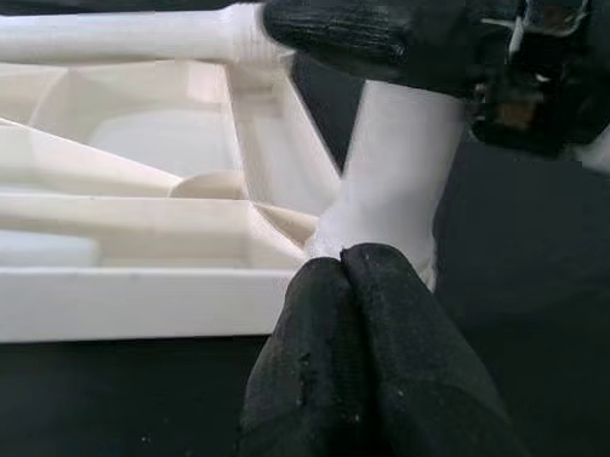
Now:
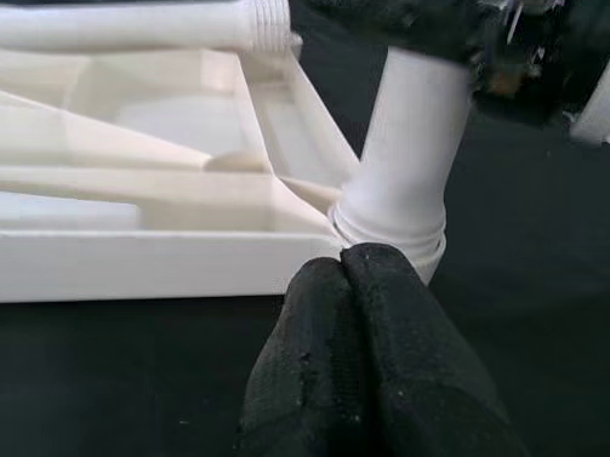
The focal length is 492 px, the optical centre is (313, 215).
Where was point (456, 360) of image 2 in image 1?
on the gripper
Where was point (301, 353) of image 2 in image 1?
on the gripper
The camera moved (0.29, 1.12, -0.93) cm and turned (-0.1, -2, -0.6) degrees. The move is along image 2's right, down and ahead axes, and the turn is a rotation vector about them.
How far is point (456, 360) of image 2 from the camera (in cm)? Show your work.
In image 1: it moves with the camera, so can't triangulate
Depth by eye ≈ 6.3 cm
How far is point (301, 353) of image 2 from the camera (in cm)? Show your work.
In image 1: it moves with the camera, so can't triangulate
Depth by eye ≈ 6.4 cm
